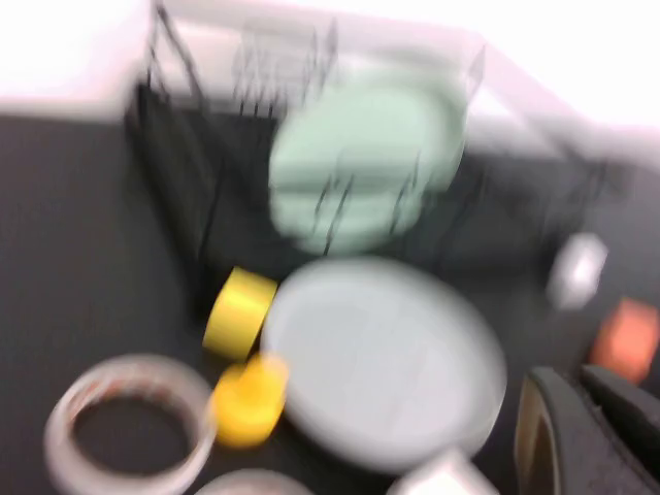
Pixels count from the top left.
(1) Estimate the camera's range to pixel (156, 351). Use centimeters.
Solution: In camera coordinates, pixel (156, 351) has a depth of 45.7 cm.
(2) Estimate the camera's range to pixel (430, 145). Use centimeters.
Solution: In camera coordinates, pixel (430, 145) has a depth of 52.1 cm.
(3) Estimate the camera's range to pixel (526, 60). Use centimeters.
Solution: In camera coordinates, pixel (526, 60) has a depth of 83.3 cm.
(4) Estimate the camera's range to pixel (326, 403). Use centimeters.
Solution: In camera coordinates, pixel (326, 403) has a depth of 46.2 cm.
(5) Estimate the camera's range to pixel (224, 309). Use centimeters.
Solution: In camera coordinates, pixel (224, 309) has a depth of 46.4 cm.
(6) Estimate the camera's range to pixel (210, 24). Use centimeters.
Solution: In camera coordinates, pixel (210, 24) has a depth of 63.5 cm.
(7) Tell me the distance between the camera and pixel (531, 435). Use centimeters.
Solution: The distance between the lens and pixel (531, 435) is 10.4 cm.
